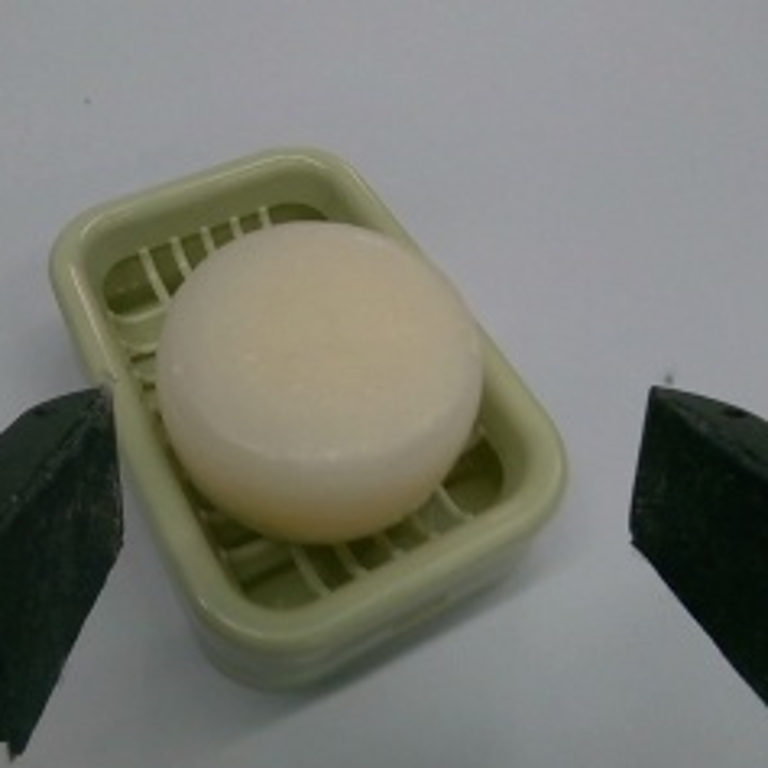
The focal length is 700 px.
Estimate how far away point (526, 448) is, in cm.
14.8
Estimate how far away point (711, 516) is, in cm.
8.2
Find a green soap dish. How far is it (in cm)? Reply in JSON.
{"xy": [309, 617], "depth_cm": 12.7}
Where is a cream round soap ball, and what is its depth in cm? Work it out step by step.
Location: (319, 345)
Edges: (160, 384), (481, 384)
Size in pixels = 481 - 160 = 321 px
Physical size: about 6.4 cm
Depth = focal length * physical size / size in pixels = 700 * 6.4 / 321 = 14.0 cm
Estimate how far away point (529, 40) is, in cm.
27.6
